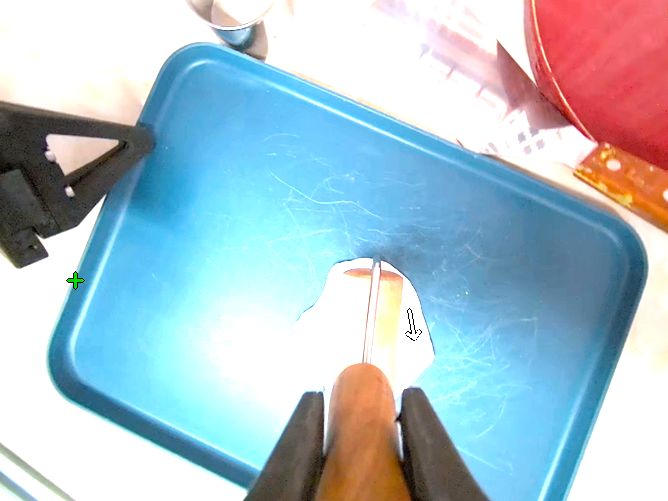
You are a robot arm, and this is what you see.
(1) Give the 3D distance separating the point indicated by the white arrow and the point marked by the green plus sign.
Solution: approx. 251 mm
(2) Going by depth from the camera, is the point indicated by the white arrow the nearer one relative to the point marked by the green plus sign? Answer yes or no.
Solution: yes
